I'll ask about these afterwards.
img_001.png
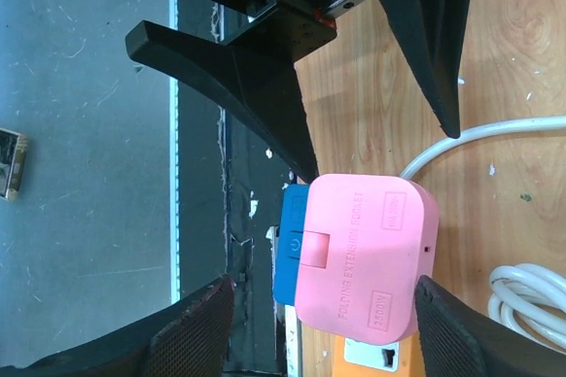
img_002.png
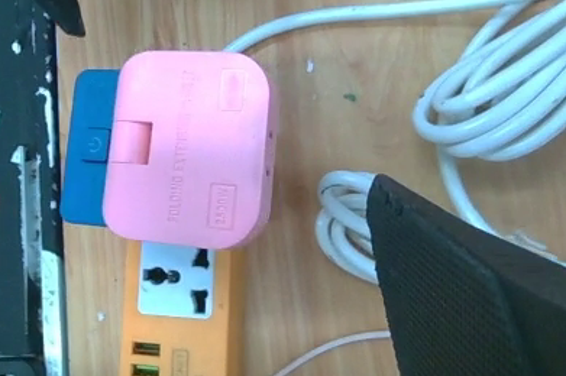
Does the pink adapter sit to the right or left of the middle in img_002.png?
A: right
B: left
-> B: left
